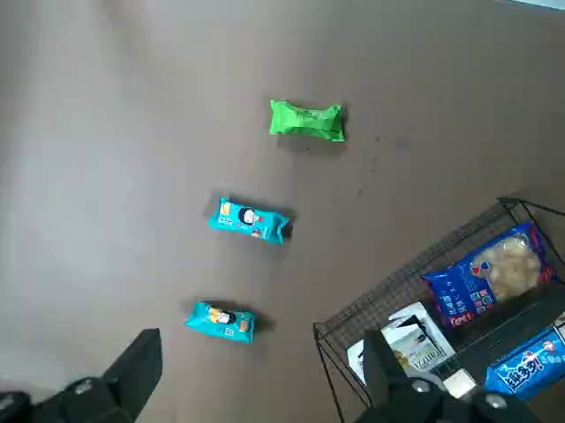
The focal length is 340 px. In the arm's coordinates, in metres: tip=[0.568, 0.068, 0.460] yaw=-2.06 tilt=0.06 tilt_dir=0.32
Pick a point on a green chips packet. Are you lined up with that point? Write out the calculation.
Green chips packet: at (291, 119)
Where the gripper would land: (291, 225)
Offset right in the picture ≈ 0.002 m
Offset up in the picture ≈ 0.175 m
Picture right, in the arm's axes = (cos(yaw), sin(yaw)) = (cos(-2.06), sin(-2.06)) = (-0.470, -0.883)
Picture up, in the arm's axes = (-sin(yaw), cos(yaw)) = (0.883, -0.470)
Move = offset right × picture right + offset up × picture up = 0.002 × (-0.470, -0.883) + 0.175 × (0.883, -0.470) = (0.154, -0.084) m
Goal = tip + move = (0.568, 0.068) + (0.154, -0.084) = (0.722, -0.016) m
Distance to move = √(0.154² + (-0.084)²) = 0.175 m
Lined up (within 0.02 m)? 0.175 ≥ 0.02, so no
